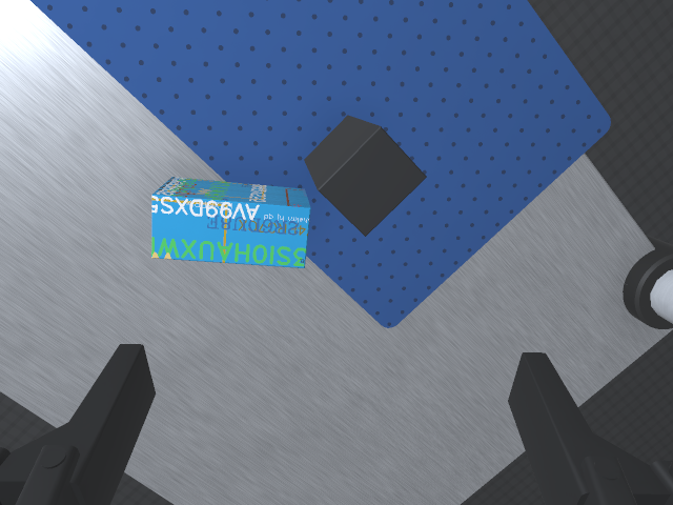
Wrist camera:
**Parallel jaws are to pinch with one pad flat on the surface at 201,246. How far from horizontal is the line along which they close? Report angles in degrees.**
approximately 90 deg

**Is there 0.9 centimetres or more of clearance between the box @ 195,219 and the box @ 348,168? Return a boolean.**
true

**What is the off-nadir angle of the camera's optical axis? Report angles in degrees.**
approximately 19 deg

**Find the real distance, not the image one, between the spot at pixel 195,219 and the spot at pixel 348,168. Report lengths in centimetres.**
approximately 13.7 centimetres

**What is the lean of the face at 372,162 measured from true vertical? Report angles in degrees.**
approximately 90 deg

